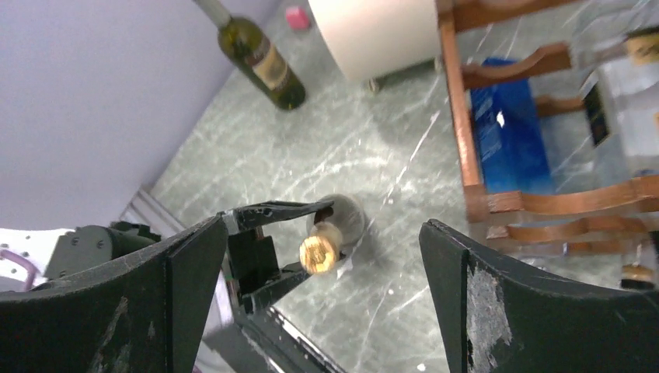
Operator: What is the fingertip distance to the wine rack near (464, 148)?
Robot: Approx. 18.2 cm
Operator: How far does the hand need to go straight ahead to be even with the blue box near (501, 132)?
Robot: Approx. 25.0 cm
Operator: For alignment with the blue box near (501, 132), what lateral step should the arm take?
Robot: 21.9 cm right
